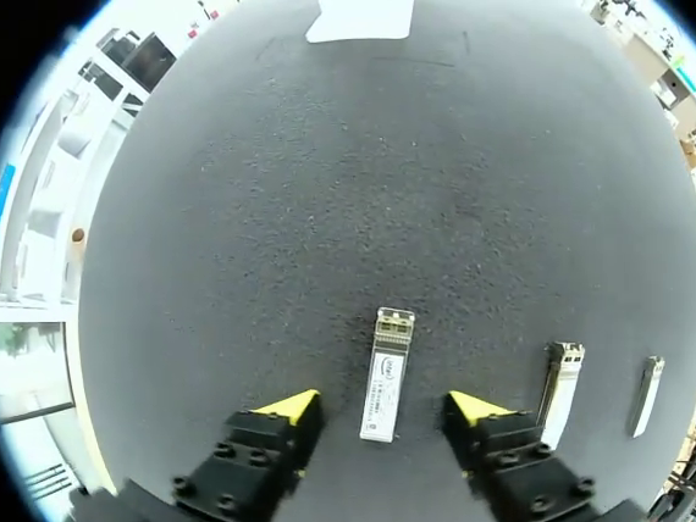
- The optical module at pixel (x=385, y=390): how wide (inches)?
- 0.5 inches
